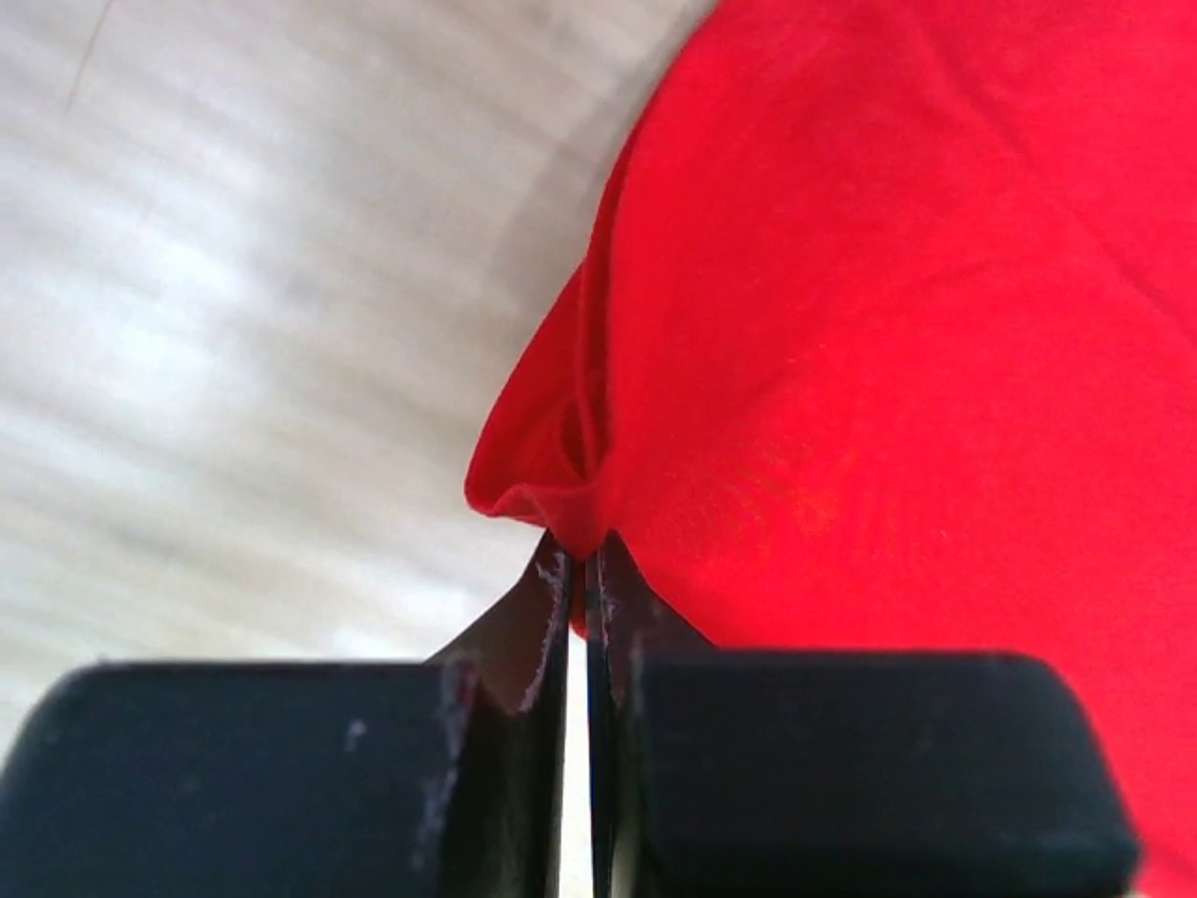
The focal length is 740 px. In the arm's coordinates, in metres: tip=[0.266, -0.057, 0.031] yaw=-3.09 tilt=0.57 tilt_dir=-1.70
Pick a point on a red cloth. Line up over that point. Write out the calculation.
Red cloth: at (863, 363)
Where the gripper would land: (573, 500)
Gap right in the image ~ 0.068 m
Gap up in the image ~ 0.031 m
Image right, in the arm's axes = (cos(yaw), sin(yaw)) = (cos(-3.09), sin(-3.09)) = (-0.999, -0.052)
Image up, in the arm's axes = (-sin(yaw), cos(yaw)) = (0.052, -0.999)
Move = gap right * image right + gap up * image up = 0.068 * (-0.999, -0.052) + 0.031 * (0.052, -0.999) = (-0.066, -0.035) m
Target = tip + move = (0.266, -0.057) + (-0.066, -0.035) = (0.200, -0.092) m
Length of the move = sqrt((-0.066)**2 + (-0.035)**2) = 0.075 m
Lined up before moving (within 0.02 m)? 0.075 >= 0.02, so no
